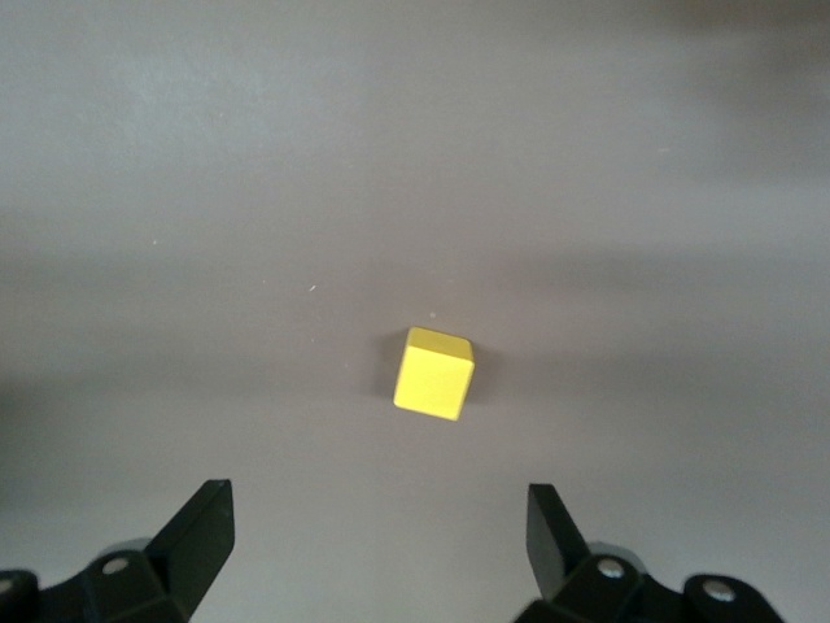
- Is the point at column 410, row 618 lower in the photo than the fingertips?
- yes
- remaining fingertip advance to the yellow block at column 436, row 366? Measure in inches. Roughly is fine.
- around 8 in
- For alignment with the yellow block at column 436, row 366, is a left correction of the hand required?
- no
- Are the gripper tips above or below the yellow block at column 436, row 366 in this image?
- below
